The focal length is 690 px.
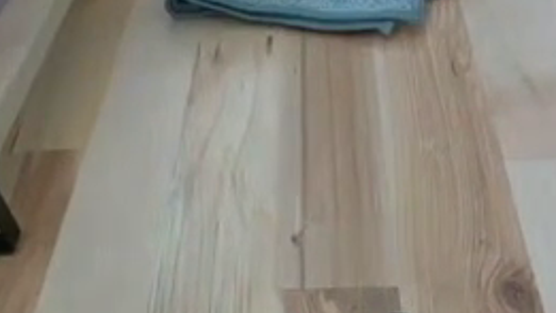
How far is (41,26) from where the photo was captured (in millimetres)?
310

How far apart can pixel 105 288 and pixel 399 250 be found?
109 mm

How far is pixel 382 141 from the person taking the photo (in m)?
0.297

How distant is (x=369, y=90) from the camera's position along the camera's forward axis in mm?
323

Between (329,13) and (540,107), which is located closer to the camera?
(540,107)

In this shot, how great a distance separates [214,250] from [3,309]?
8.4 cm

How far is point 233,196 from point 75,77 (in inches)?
5.12

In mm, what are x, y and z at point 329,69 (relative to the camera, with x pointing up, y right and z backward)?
(40, 23, -339)

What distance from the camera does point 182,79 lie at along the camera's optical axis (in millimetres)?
345

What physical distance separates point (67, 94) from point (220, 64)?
7.9cm

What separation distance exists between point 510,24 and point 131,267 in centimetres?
21.5

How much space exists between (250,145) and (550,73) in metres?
0.133

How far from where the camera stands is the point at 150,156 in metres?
0.304

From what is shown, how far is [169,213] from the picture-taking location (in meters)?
0.277

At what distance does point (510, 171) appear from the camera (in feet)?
0.911

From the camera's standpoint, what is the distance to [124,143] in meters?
0.314

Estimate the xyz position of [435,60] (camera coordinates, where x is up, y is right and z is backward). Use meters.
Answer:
(0.043, 0.071, -0.334)

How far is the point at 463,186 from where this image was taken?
0.899ft

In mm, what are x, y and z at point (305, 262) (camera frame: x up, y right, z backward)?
(-39, 9, -252)
